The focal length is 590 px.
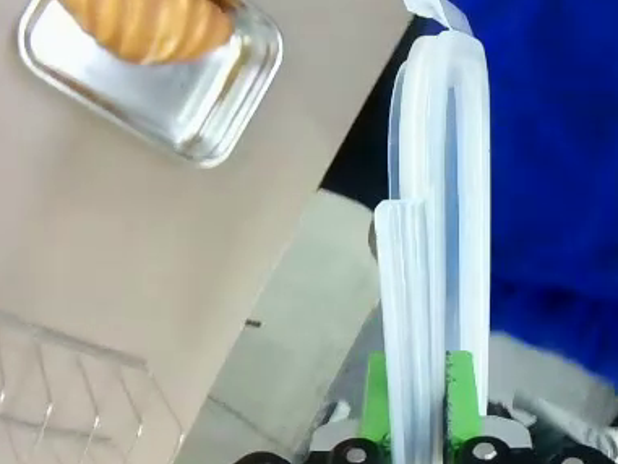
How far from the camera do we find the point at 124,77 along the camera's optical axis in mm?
436

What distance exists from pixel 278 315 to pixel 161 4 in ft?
4.522

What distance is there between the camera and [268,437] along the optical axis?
1.805m

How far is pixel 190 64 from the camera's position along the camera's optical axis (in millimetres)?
464

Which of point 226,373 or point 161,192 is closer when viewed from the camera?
point 161,192

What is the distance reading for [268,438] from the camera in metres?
1.807

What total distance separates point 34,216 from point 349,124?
1.006 feet

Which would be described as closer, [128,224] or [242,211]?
[128,224]

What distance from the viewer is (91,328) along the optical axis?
1.563 feet

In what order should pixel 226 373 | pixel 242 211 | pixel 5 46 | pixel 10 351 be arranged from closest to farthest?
pixel 5 46 → pixel 10 351 → pixel 242 211 → pixel 226 373

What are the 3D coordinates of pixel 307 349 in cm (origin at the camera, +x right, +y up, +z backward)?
(-0.9, -36.5, -180.9)

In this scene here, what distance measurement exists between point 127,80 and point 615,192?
380 mm

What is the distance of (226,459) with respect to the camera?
173.9 centimetres

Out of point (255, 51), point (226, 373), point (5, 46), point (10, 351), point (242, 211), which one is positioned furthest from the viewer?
point (226, 373)

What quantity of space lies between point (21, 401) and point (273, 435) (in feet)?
4.783

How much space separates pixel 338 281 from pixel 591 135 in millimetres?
1438

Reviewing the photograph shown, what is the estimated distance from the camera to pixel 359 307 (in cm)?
189.4

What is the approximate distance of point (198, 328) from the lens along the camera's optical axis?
1.765 ft

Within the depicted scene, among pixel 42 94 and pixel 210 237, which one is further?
pixel 210 237

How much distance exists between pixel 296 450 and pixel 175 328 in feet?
4.939

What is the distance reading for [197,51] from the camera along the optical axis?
0.435 meters

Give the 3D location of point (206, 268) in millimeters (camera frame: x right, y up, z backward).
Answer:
(-92, -33, -525)

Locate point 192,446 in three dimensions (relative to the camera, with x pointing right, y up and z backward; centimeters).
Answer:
(-35.5, -63.2, -164.8)
